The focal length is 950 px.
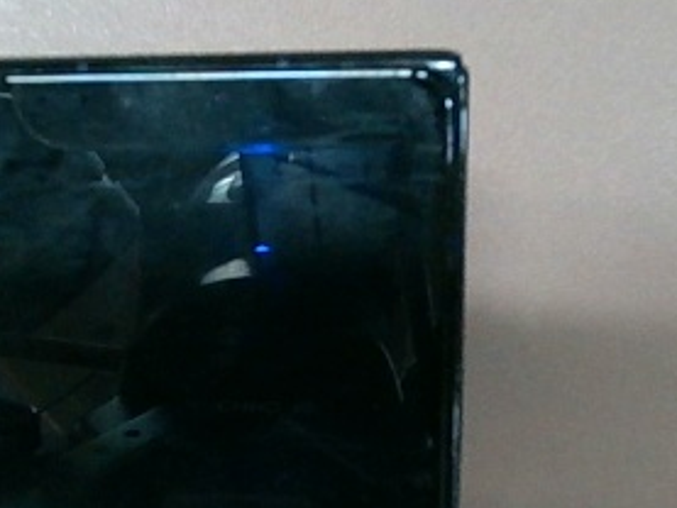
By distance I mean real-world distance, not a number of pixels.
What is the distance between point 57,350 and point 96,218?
0.018 m

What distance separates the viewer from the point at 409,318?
0.118m

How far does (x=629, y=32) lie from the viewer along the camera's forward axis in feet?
0.634

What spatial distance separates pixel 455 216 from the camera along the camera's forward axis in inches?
4.62

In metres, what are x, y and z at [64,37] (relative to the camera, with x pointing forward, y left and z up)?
(0.171, 0.050, 0.039)

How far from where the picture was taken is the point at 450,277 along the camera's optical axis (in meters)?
0.118

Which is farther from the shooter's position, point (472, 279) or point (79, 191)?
point (472, 279)

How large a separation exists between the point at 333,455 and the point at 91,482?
0.032 meters

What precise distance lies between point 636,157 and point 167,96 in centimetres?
11.5

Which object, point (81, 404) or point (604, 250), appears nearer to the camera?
point (81, 404)

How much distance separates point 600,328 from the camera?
19.8cm

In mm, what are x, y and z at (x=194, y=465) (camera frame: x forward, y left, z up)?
(121, 19, -27)

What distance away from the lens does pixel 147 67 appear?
11.3 centimetres

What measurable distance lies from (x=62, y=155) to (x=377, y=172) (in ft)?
0.125

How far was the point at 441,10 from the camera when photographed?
185 millimetres

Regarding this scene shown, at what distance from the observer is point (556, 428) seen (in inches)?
7.83

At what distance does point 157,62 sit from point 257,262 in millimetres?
27

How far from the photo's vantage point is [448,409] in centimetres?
12.1

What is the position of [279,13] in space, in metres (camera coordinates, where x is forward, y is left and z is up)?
(0.178, 0.011, 0.045)
